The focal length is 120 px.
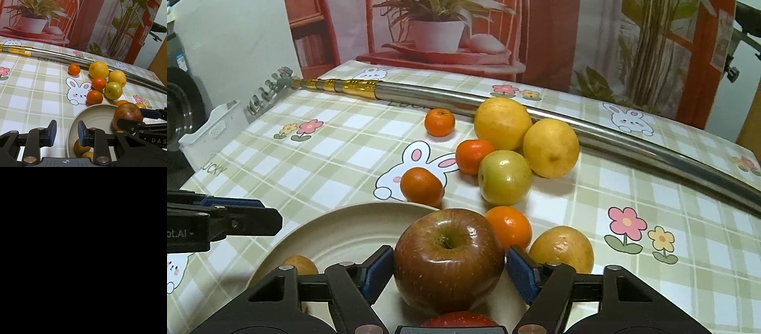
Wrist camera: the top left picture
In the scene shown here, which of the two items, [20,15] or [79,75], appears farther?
[20,15]

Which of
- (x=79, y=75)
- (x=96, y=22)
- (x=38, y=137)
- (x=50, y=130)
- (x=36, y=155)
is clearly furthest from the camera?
(x=96, y=22)

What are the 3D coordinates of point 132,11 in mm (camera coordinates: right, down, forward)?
(296, -418, 596)

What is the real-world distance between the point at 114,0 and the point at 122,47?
0.989 ft

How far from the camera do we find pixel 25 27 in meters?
0.536

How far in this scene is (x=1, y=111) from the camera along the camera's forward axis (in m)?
0.179

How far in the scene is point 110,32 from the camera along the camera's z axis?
2.174 ft

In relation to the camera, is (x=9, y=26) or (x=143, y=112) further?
(x=9, y=26)

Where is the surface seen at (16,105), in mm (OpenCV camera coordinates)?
(-123, 40, 202)

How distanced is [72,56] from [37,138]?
31.3 cm

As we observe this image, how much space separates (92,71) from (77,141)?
21.1cm

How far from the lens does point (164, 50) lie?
60.8 cm

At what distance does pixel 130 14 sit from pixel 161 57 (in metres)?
0.304

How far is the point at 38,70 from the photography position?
11.97 inches

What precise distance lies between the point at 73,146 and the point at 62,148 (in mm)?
19

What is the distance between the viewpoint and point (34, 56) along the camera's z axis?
0.342 m

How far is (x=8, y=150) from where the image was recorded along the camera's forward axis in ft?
0.184

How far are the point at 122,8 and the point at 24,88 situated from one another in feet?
2.123

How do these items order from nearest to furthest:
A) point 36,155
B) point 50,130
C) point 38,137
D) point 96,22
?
point 36,155, point 38,137, point 50,130, point 96,22

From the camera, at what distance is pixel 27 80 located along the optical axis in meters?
0.262

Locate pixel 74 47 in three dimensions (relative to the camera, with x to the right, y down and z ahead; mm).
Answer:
(-46, -207, 681)

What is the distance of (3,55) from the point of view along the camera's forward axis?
305 mm
